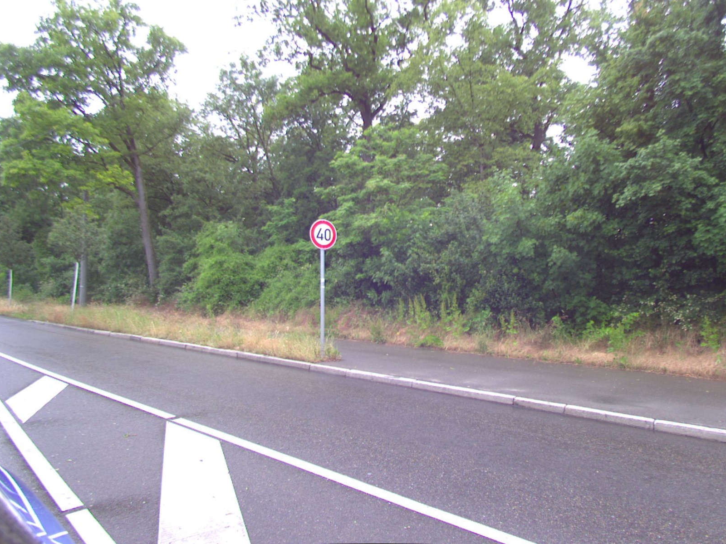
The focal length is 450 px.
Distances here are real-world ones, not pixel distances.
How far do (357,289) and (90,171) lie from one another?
61.6ft

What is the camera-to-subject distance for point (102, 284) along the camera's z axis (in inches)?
1385

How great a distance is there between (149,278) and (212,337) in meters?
22.5

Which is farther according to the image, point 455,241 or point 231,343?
point 455,241

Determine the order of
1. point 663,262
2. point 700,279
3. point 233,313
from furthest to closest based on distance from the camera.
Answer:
1. point 233,313
2. point 663,262
3. point 700,279

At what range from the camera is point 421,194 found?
21.2 m

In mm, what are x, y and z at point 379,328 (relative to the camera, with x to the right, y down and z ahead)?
(478, 1595, 12996)

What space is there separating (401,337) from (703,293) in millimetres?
7471

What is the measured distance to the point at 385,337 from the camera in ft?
43.1

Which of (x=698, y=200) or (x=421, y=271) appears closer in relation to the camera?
(x=698, y=200)

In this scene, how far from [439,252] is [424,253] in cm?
95

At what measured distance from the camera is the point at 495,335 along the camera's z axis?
11.6 metres

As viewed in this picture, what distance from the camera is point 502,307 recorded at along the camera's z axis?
40.7 ft

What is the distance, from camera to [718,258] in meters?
9.48

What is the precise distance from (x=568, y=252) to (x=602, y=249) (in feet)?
2.79

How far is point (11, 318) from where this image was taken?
72.5 ft

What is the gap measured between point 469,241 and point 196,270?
51.6 ft

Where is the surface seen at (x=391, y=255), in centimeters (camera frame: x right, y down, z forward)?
(90, -51, 1389)

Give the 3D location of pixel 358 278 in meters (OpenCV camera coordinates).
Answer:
(-0.13, 0.20, 15.48)

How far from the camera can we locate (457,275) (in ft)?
43.3

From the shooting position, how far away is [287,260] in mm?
19568

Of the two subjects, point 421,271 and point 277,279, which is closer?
point 421,271

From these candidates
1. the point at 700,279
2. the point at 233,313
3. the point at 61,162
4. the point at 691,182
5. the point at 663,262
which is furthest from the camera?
the point at 61,162
